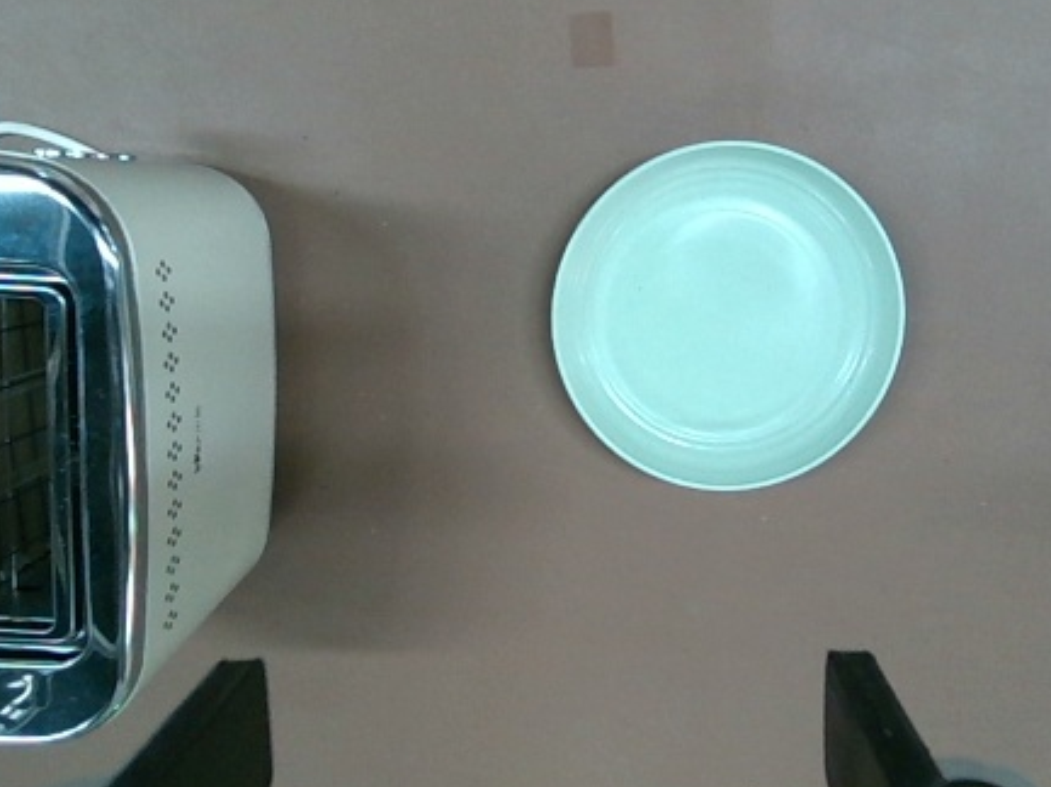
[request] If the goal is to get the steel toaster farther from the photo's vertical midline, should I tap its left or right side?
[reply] Right.
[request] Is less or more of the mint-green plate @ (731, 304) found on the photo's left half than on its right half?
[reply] Less.
